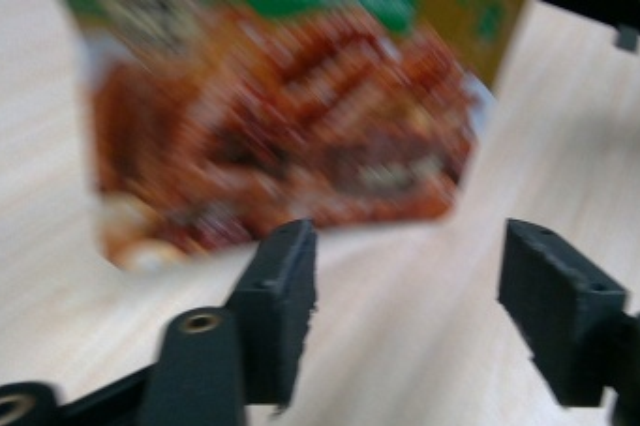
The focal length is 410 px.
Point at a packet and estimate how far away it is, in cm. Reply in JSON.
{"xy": [286, 109], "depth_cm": 16.0}
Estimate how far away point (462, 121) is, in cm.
19.2
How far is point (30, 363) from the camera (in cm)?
16.3
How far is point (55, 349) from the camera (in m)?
0.167
